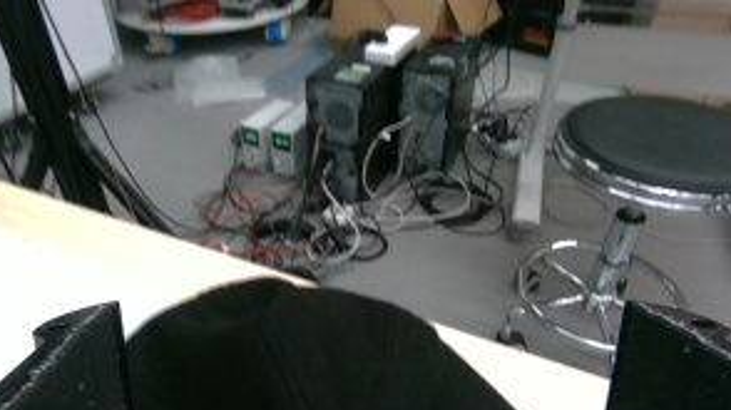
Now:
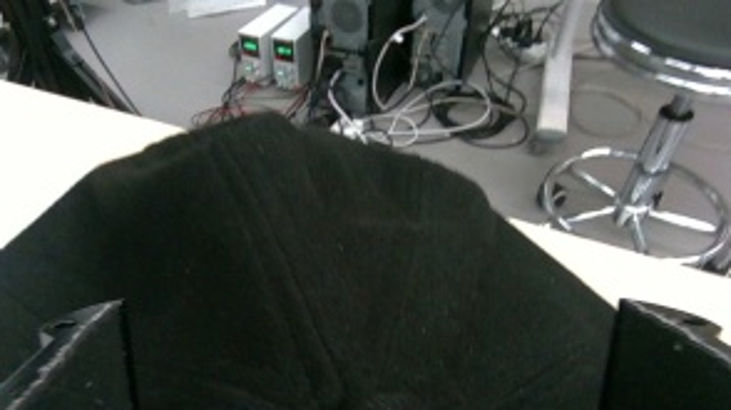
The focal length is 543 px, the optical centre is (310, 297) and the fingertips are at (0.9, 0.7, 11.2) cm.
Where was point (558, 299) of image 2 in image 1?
out of view
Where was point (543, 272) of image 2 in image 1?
[478, 400]
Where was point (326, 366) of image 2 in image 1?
out of view
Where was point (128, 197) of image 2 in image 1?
[194, 348]
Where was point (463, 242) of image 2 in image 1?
[422, 380]
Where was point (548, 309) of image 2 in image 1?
out of view
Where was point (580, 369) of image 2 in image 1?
out of view
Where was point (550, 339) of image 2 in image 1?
out of view
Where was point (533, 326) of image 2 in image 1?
out of view
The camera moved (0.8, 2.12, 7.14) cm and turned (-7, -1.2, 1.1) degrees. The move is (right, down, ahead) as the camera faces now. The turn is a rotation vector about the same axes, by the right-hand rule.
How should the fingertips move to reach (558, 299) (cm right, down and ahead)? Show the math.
Match in image 1: out of view, so can't triangulate
Estimated depth ≈ 14.7 cm
Right of the camera = (x - centre x) * depth / focal length = (558 - 310) * 14.7 / 543 = 6.7 cm
Down from the camera = (y - centre y) * depth / focal length = (299 - 297) * 14.7 / 543 = 0.1 cm
From the fingertips = (right, down, depth) - fingertips = (6.7, 0.1, 14.7) - (0.9, 0.7, 11.2) = (5.8, -0.6, 3.5) cm
Would closing now pinch that exact spot? no
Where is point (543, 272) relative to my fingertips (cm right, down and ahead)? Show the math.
Match in image 1: (478, 400)
Lens distortion: small
Without the rotation = (478, 400) rotated by (7, 1.2, -1.1) degrees = (489, 330)
Parallax in y = 330 - 272 = 58 px
Pixels from centre = 330 - 297 = 33 px
Depth = (focal length * move down - pixels from centre * move ahead) / parallax = (543 * 2.12 - 33 * 7.14) / 58 = (1151.16 - 235.62) / 58 = 915.54 / 58 = 15.8 cm
Right of the camera = (x - centre x) * depth / focal length = (543 - 310) * 15.8 / 543 = 6.8 cm
Down from the camera = (y - centre y) * depth / focal length = (272 - 297) * 15.8 / 543 = -0.7 cm
From the fingertips = (right, down, depth) - fingertips = (6.8, -0.7, 15.8) - (0.9, 0.7, 11.2) = (5.9, -1.4, 4.6) cm
Would closing now pinch that exact spot? no
